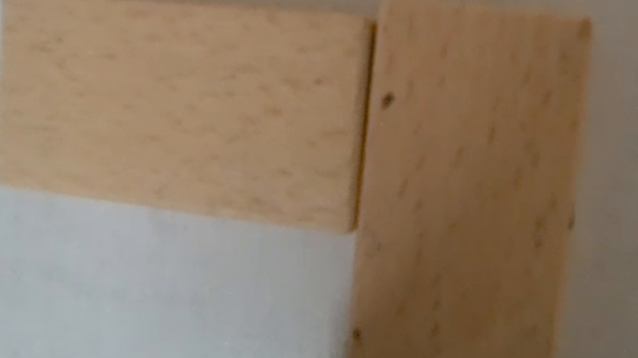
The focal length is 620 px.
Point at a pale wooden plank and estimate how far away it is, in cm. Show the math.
Pixel: (171, 106)
Edges: (172, 208), (188, 2)
Span in the image = √((188 - 172)² + (208 - 2)²) = 207 px
Actual span ≈ 2.8 cm
Distance from the camera = focal length · actual span / span in the image = 620 · 2.8 / 207 = 8.4 cm
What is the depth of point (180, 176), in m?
0.091
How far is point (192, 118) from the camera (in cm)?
9.0
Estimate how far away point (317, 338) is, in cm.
10.5
